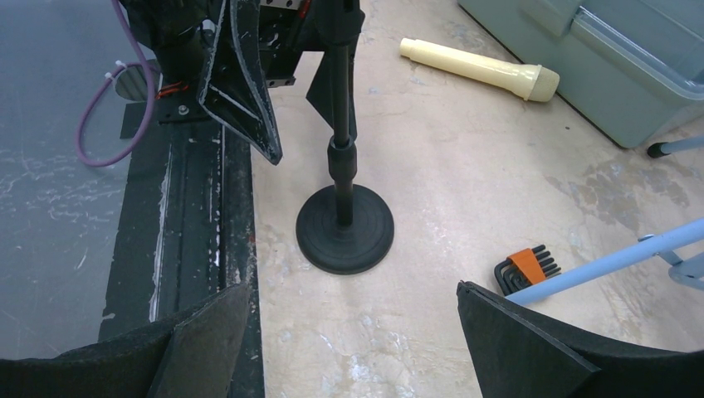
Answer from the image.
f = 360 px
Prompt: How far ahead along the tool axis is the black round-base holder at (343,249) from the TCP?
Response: 16.6 cm.

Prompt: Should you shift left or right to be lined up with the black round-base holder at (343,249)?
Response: Left.

